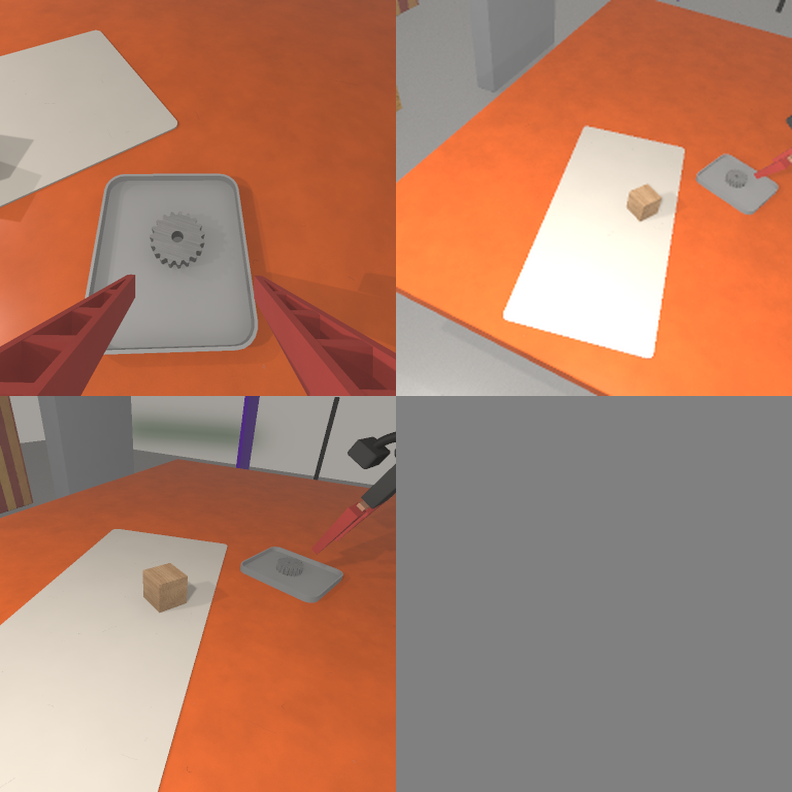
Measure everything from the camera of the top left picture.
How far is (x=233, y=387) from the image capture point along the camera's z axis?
0.579 feet

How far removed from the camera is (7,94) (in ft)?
1.018

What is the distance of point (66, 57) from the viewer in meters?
0.358

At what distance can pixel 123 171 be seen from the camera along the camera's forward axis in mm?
264

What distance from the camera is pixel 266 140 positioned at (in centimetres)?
30.1

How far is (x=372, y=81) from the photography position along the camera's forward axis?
0.373 m

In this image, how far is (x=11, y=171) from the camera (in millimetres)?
252

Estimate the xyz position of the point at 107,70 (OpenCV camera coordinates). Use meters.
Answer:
(-0.142, -0.199, 0.347)

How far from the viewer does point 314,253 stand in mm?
232

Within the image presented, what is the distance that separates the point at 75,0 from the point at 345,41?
534 millimetres

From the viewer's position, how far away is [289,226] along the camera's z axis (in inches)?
9.60

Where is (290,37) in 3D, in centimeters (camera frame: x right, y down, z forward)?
(16.8, -29.6, 42.4)

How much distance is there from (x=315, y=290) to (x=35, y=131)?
0.367 metres

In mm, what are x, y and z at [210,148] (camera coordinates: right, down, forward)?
(15, -64, 288)

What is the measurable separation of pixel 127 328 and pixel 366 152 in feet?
1.125
